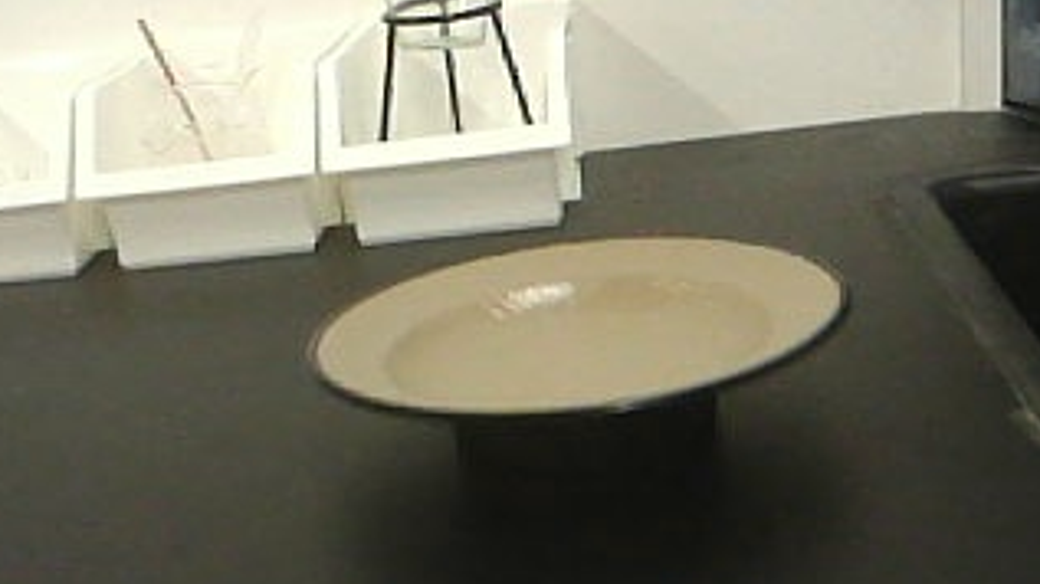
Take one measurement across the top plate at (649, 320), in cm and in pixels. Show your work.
True size ≈ 21.6 cm
Opposite edges: (312, 351), (841, 303)
Size in the image = √((841 − 312)² + (351 − 303)²) = 531 px
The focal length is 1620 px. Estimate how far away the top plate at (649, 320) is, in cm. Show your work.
Distance from the camera = focal length × true size ÷ size in the image = 1620 × 21.6 ÷ 531 = 65.9 cm
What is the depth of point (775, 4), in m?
1.151
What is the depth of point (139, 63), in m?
1.119
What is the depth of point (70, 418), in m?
0.792
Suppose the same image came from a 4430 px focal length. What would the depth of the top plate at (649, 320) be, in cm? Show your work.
Distance from the camera = focal length × true size ÷ size in the image = 4430 × 21.6 ÷ 531 = 180.2 cm
